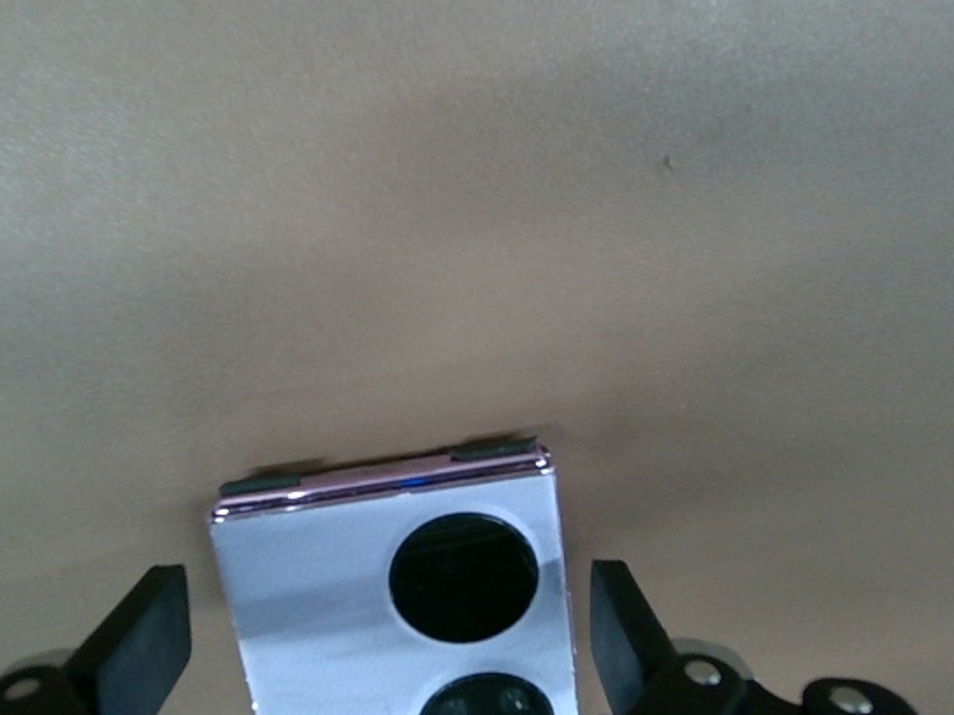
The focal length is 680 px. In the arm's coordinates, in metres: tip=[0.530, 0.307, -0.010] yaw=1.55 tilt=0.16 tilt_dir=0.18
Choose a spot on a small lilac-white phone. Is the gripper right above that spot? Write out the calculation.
Small lilac-white phone: at (343, 592)
Spot straight below the gripper: (393, 576)
Offset right in the image ~ -0.010 m
Offset up in the image ~ 0.007 m, after correcting for the viewing angle (in raw pixels, the point is below the landing spot)
Image right, in the arm's axes = (cos(yaw), sin(yaw)) = (cos(1.55), sin(1.55)) = (0.021, 1.000)
Image up, in the arm's axes = (-sin(yaw), cos(yaw)) = (-1.000, 0.021)
Move = offset right * image right + offset up * image up = -0.010 * (0.021, 1.000) + 0.007 * (-1.000, 0.021) = (-0.007, -0.010) m
Goal = tip + move = (0.530, 0.307) + (-0.007, -0.010) = (0.523, 0.297) m
Distance to move = sqrt((-0.007)**2 + (-0.010)**2) = 0.012 m
Lined up (within 0.02 m)? 0.012 < 0.02, so yes
